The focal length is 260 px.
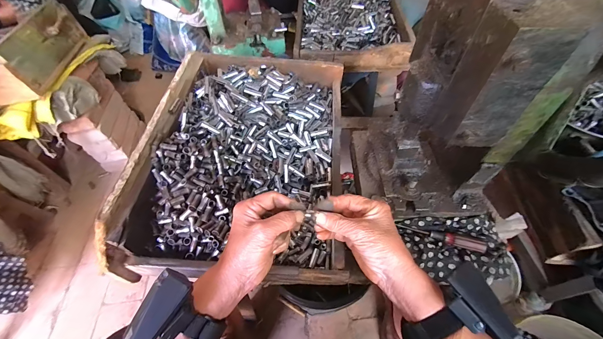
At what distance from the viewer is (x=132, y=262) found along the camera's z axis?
40.2 cm

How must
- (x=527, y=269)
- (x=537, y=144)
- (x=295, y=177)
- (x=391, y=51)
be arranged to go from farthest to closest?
(x=527, y=269), (x=391, y=51), (x=295, y=177), (x=537, y=144)

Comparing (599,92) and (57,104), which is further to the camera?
(57,104)

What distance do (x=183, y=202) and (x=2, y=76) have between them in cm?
62.4

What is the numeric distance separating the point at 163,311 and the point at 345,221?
0.207 meters

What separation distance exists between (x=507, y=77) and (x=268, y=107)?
1.319 feet

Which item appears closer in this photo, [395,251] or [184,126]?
[395,251]

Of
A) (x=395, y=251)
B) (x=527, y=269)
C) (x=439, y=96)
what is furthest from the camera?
(x=527, y=269)

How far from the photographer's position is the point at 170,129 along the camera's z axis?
19.40 inches

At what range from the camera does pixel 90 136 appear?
0.896 m

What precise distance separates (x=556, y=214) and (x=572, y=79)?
24.5 centimetres

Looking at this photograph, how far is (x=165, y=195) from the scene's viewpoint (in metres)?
0.425

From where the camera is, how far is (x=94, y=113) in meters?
0.907

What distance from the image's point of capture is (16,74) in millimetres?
636

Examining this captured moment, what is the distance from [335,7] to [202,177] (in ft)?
2.439

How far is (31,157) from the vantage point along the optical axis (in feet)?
2.942

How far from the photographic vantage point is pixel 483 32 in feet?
0.855

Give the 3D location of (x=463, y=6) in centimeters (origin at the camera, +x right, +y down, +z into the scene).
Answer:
(18.0, -18.1, 29.1)

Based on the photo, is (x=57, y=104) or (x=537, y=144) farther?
(x=57, y=104)

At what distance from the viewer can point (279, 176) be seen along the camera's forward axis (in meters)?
0.524

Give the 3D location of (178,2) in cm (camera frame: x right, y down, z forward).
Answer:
(-30.4, -41.3, 64.9)

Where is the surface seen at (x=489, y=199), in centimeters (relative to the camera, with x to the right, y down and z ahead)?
(50.5, 7.9, 70.2)

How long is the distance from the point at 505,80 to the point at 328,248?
1.101 ft
